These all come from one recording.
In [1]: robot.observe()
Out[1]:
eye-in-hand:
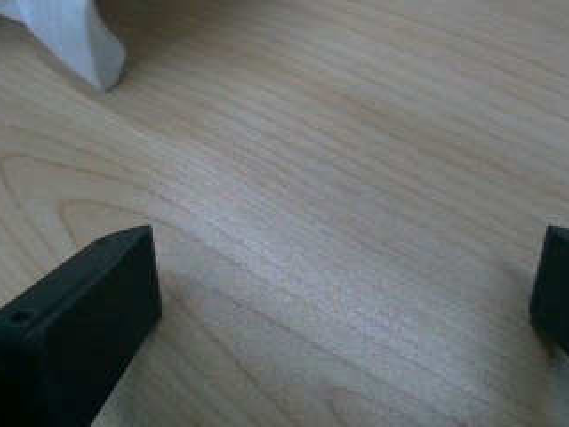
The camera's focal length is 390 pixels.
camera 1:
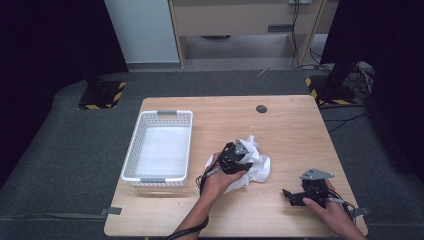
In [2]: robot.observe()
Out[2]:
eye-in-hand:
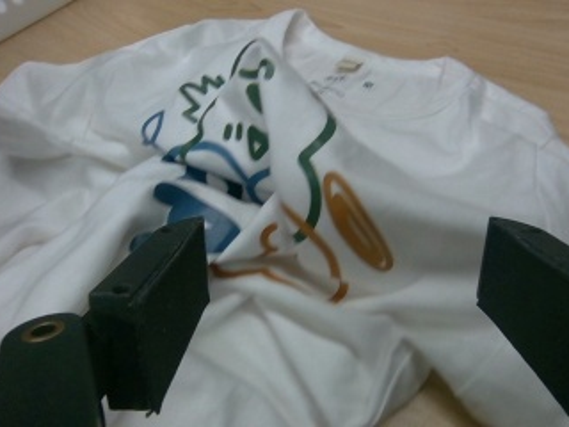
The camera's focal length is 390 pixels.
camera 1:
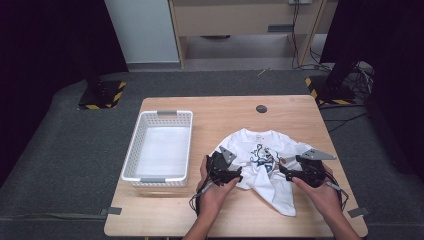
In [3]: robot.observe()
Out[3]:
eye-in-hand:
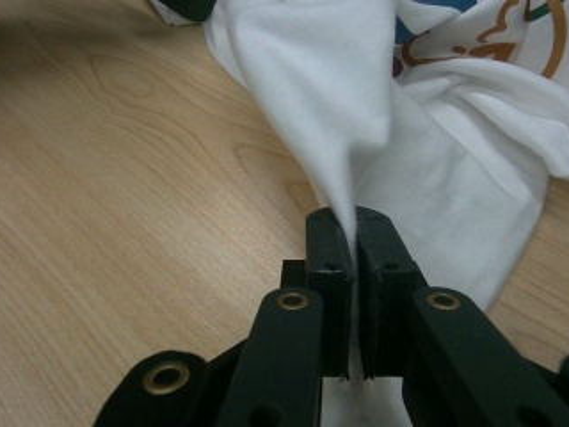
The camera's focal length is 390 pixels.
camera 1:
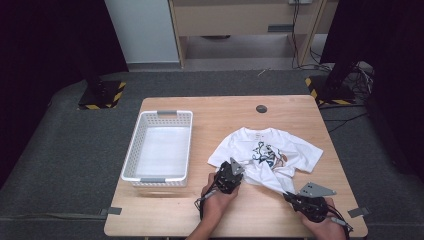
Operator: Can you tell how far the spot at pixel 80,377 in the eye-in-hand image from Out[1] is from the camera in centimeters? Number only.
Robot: 6.4
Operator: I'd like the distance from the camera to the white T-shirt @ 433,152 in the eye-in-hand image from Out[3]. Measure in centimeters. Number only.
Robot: 13.7
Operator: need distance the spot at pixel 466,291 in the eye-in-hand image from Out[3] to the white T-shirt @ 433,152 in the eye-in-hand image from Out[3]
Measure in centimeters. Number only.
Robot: 5.7
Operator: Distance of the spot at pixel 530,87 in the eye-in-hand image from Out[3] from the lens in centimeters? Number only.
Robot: 14.6
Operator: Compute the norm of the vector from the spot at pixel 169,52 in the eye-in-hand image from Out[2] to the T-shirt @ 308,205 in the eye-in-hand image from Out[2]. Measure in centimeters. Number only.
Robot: 18.3
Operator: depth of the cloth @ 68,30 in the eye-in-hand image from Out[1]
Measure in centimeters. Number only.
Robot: 11.9
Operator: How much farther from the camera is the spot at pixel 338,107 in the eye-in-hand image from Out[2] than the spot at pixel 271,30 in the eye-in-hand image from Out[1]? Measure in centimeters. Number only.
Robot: 8.5
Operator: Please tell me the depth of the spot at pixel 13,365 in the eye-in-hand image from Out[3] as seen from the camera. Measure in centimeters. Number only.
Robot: 11.9
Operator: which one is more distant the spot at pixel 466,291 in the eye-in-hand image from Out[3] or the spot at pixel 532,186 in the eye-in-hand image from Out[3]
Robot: spot at pixel 532,186 in the eye-in-hand image from Out[3]
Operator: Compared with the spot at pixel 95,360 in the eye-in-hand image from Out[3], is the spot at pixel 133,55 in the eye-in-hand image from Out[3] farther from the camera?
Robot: yes
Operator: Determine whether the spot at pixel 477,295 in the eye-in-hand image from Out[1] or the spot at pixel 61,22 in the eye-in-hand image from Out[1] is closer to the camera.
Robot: spot at pixel 477,295 in the eye-in-hand image from Out[1]
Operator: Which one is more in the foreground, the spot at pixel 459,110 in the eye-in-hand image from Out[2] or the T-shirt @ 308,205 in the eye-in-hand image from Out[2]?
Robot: T-shirt @ 308,205 in the eye-in-hand image from Out[2]
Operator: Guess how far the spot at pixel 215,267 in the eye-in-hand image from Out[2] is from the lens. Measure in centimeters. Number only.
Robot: 14.9
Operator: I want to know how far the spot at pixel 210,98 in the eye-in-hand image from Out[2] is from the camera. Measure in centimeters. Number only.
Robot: 17.3
